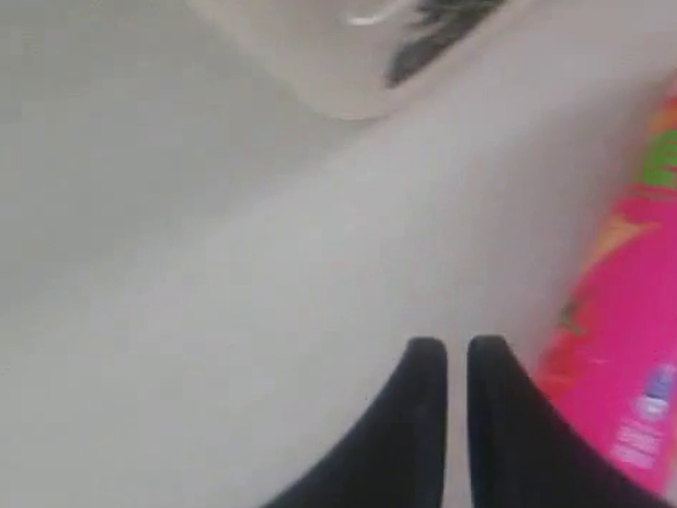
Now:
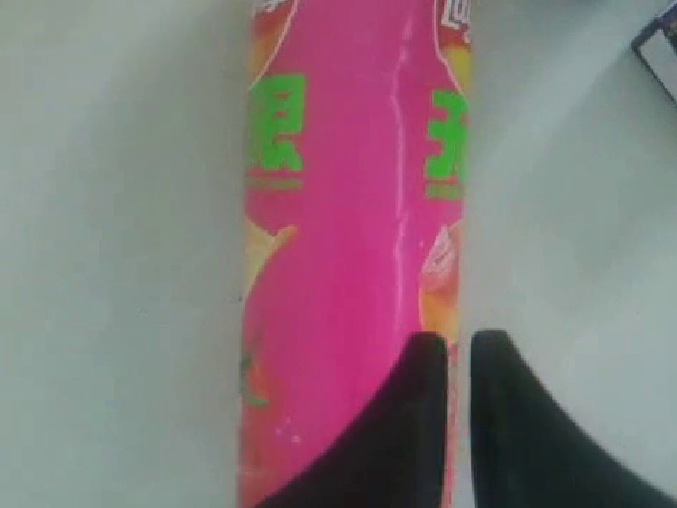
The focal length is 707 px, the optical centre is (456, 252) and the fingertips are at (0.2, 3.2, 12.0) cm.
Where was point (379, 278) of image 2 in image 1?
out of view
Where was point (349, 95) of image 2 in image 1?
out of view
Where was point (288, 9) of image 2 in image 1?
out of view
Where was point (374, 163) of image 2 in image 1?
out of view
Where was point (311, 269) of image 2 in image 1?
[654, 257]
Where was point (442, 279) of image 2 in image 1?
out of view
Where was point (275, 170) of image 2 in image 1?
[655, 187]
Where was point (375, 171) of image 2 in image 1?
out of view
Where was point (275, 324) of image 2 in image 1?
[610, 285]
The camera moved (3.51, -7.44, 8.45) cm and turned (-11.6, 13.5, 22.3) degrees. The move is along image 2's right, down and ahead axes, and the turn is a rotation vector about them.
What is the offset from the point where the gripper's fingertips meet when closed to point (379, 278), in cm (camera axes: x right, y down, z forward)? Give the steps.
Match in image 1: out of view, so can't triangulate
Estimated depth ≈ 18.9 cm
Right of the camera = (x - centre x) * depth / focal length = (379 - 456) * 18.9 / 707 = -2.1 cm
Down from the camera = (y - centre y) * depth / focal length = (278 - 252) * 18.9 / 707 = 0.7 cm
From the fingertips = (right, down, depth) - fingertips = (-2.1, 0.7, 18.9) - (0.2, 3.2, 12.0) = (-2.3, -2.5, 6.9) cm
Would closing now pinch that exact spot? no
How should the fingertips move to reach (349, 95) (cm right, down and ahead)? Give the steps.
Match in image 1: out of view, so can't triangulate
Estimated depth ≈ 18.4 cm
Right of the camera = (x - centre x) * depth / focal length = (349 - 456) * 18.4 / 707 = -2.8 cm
Down from the camera = (y - centre y) * depth / focal length = (95 - 252) * 18.4 / 707 = -4.1 cm
From the fingertips = (right, down, depth) - fingertips = (-2.8, -4.1, 18.4) - (0.2, 3.2, 12.0) = (-3.0, -7.3, 6.4) cm
Would closing now pinch that exact spot? no
